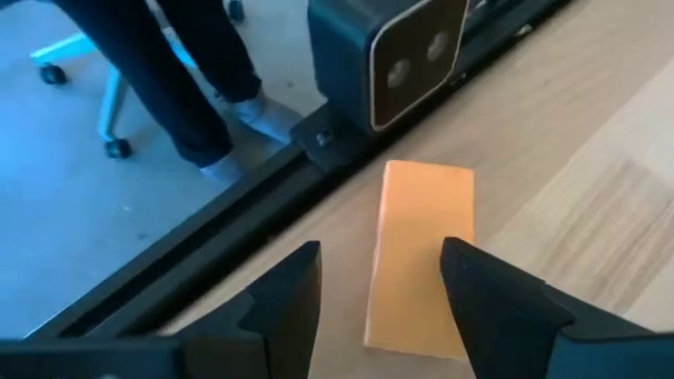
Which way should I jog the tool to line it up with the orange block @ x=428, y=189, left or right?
right

